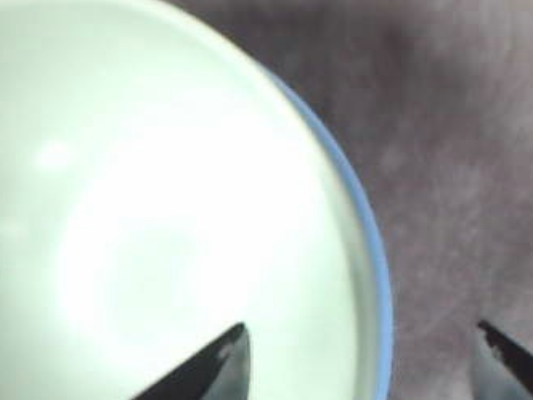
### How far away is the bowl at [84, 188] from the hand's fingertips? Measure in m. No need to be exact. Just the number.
0.11

